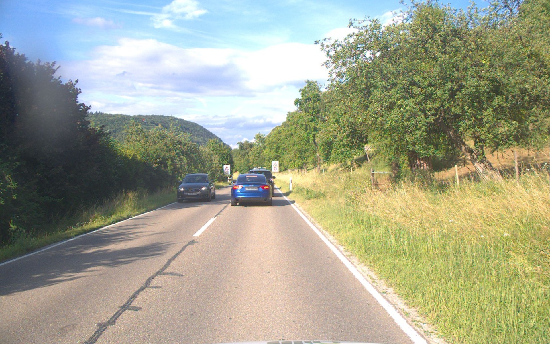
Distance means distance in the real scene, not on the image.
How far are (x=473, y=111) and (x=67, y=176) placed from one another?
15342mm

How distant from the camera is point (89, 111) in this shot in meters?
19.5

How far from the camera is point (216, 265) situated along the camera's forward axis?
7575mm

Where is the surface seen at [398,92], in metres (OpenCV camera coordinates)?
(3.85, -2.36, 14.90)

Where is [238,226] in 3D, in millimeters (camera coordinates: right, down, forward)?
(-1146, 1526, 12903)

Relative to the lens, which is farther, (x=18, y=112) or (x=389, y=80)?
(x=18, y=112)

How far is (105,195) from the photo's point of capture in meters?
28.0

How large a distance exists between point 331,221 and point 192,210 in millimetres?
7380

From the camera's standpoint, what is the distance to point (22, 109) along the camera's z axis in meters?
18.0

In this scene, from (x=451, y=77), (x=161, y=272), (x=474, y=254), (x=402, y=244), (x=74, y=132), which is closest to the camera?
(x=474, y=254)

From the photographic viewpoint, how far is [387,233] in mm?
9543

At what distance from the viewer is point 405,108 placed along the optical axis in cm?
1308

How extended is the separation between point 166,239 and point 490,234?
22.0 ft

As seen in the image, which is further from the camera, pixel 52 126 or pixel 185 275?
pixel 52 126

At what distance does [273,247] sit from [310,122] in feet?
130

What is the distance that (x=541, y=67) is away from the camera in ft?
49.1

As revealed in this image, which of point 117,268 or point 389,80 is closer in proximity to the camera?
point 117,268

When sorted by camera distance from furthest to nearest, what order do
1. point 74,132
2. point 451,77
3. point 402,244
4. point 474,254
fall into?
1. point 74,132
2. point 451,77
3. point 402,244
4. point 474,254

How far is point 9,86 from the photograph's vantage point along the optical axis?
675 inches

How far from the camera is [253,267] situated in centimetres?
724

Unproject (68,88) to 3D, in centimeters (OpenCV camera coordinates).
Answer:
(-865, -314, 1894)

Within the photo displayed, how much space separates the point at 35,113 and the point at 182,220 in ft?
24.4

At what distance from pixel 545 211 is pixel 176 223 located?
32.9 ft
